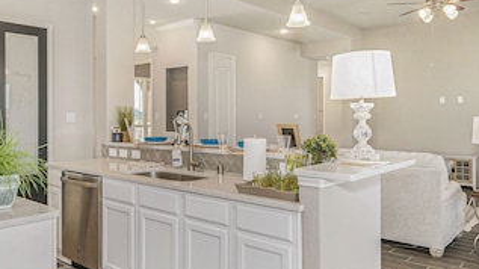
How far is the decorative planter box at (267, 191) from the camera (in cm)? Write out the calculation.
Endpoints: (235, 185), (299, 198)
True span ~ 33.6 cm
Apparent span = sqrt((299 - 235)**2 + (198 - 185)**2) = 65 px
Focal length ~ 430 px
Distance = focal length * true span / apparent span = 430 * 33.6 / 65 = 222.3 cm
